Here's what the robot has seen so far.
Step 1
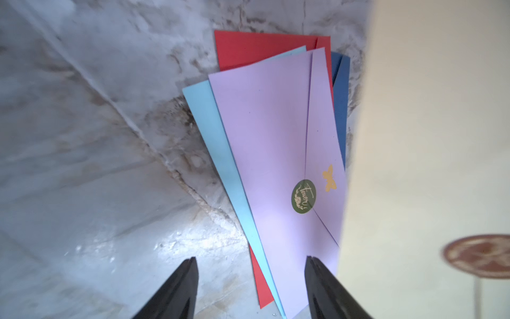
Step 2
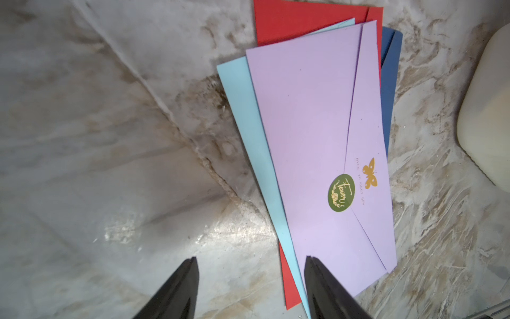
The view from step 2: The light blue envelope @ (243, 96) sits 4.6 in from the camera.
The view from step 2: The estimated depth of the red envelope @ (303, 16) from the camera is 4.8 in.
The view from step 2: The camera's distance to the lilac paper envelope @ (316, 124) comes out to 5.5 in.
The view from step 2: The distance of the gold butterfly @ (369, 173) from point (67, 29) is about 8.9 in.
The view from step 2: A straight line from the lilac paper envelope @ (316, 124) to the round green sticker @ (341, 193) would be 2.6 in long.
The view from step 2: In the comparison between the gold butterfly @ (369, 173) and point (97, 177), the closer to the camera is point (97, 177).
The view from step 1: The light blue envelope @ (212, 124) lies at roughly 5.1 in from the camera.
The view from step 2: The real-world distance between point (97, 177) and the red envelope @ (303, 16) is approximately 6.2 in.
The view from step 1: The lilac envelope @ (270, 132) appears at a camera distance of 6.0 in.
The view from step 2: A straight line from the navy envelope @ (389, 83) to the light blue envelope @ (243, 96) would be 5.5 in long.
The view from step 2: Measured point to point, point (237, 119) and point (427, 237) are 11.4 in apart.
